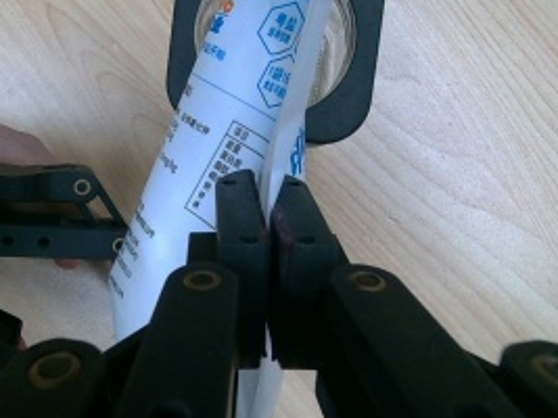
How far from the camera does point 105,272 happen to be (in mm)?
239

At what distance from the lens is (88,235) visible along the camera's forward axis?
0.134 meters

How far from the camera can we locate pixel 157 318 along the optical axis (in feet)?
0.208

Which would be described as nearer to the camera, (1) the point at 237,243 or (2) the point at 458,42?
(1) the point at 237,243

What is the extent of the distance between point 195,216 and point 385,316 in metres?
0.066

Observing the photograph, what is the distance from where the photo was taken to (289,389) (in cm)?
25.5

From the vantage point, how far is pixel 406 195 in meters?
0.253

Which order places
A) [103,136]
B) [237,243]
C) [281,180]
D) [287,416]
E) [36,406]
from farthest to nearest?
[287,416], [103,136], [281,180], [237,243], [36,406]

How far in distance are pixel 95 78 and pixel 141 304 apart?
156 mm

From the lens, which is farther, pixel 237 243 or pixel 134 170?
pixel 134 170

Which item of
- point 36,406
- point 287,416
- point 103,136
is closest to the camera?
point 36,406

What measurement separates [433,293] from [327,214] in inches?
2.84

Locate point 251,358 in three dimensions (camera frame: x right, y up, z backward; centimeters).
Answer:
(-0.5, -2.8, -8.5)

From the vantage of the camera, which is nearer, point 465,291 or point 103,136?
point 103,136

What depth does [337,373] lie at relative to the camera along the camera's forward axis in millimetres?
74

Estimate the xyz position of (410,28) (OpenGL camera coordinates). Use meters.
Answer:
(0.068, 0.095, -0.245)

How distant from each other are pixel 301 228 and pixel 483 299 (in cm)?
21.1

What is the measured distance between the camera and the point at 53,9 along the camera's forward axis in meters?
0.223

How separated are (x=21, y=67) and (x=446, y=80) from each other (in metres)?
0.226

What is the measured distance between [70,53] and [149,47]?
43 millimetres

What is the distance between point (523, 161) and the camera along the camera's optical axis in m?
0.258

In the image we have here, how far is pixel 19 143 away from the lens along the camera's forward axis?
0.157 metres

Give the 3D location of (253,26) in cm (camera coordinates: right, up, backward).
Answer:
(-0.6, 4.5, -10.9)
